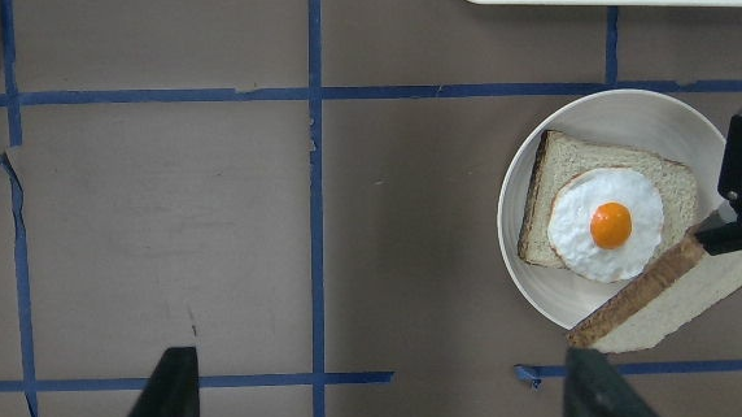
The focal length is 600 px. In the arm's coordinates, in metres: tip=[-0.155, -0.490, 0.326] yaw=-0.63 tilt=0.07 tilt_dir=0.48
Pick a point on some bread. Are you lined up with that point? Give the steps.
Bread: at (685, 281)
Spot straight below the gripper: (335, 198)
Error right in the image ~ 0.207 m
Error up in the image ~ -0.037 m
Image right, in the arm's axes = (cos(yaw), sin(yaw)) = (cos(-0.63), sin(-0.63)) = (0.808, -0.589)
Image up, in the arm's axes = (-sin(yaw), cos(yaw)) = (0.589, 0.808)
Move = error right * image right + error up * image up = 0.207 * (0.808, -0.589) + (-0.037) * (0.589, 0.808) = (0.145, -0.152) m
Goal = tip + move = (-0.155, -0.490) + (0.145, -0.152) = (-0.010, -0.642) m
Length of the move = sqrt(0.145**2 + (-0.152)**2) = 0.210 m
Lined up (within 0.02 m)? 0.210 >= 0.02, so no
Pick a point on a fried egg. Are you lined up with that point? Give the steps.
Fried egg: at (607, 212)
Spot straight below the gripper: (335, 198)
Error right in the image ~ 0.209 m
Error up in the image ~ -0.012 m
Image right, in the arm's axes = (cos(yaw), sin(yaw)) = (cos(-0.63), sin(-0.63)) = (0.808, -0.589)
Image up, in the arm's axes = (-sin(yaw), cos(yaw)) = (0.589, 0.808)
Move = error right * image right + error up * image up = 0.209 * (0.808, -0.589) + (-0.012) * (0.589, 0.808) = (0.162, -0.133) m
Goal = tip + move = (-0.155, -0.490) + (0.162, -0.133) = (0.007, -0.623) m
Length of the move = sqrt(0.162**2 + (-0.133)**2) = 0.210 m
Lined up (within 0.02 m)? 0.210 >= 0.02, so no
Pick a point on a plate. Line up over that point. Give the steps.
Plate: at (642, 118)
Spot straight below the gripper: (335, 198)
Error right in the image ~ 0.245 m
Error up in the image ~ 0.060 m
Image right, in the arm's axes = (cos(yaw), sin(yaw)) = (cos(-0.63), sin(-0.63)) = (0.808, -0.589)
Image up, in the arm's axes = (-sin(yaw), cos(yaw)) = (0.589, 0.808)
Move = error right * image right + error up * image up = 0.245 * (0.808, -0.589) + 0.060 * (0.589, 0.808) = (0.233, -0.096) m
Goal = tip + move = (-0.155, -0.490) + (0.233, -0.096) = (0.078, -0.586) m
Length of the move = sqrt(0.233**2 + (-0.096)**2) = 0.252 m
Lined up before the move (within 0.02 m)? 0.252 >= 0.02, so no
